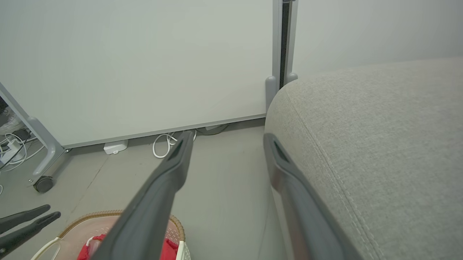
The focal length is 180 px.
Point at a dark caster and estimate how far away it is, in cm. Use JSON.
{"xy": [43, 184], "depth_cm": 65.5}
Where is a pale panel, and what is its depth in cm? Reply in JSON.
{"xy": [144, 65], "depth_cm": 58.7}
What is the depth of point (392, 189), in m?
0.155
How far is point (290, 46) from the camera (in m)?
0.590
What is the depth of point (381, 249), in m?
0.133
